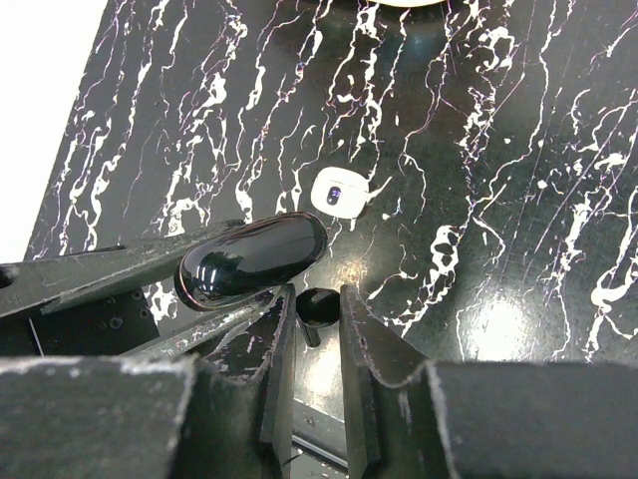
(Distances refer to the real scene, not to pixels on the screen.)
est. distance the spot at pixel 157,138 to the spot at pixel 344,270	294 millimetres
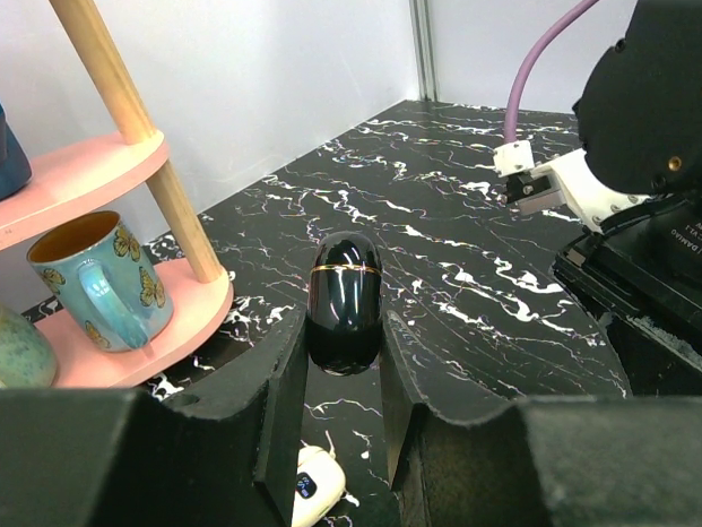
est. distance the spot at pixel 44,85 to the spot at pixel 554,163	584 millimetres
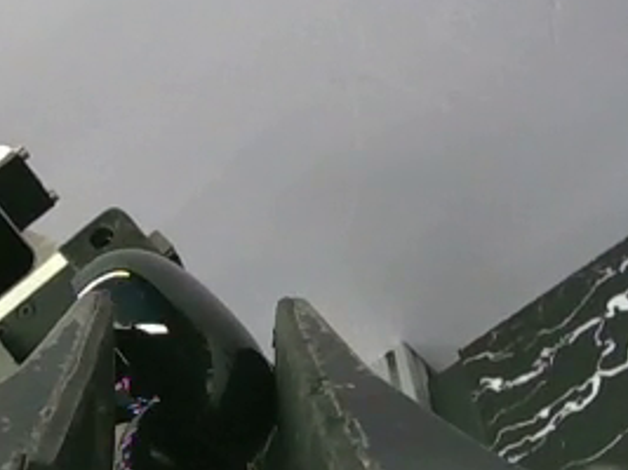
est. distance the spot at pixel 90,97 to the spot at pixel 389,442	626 millimetres
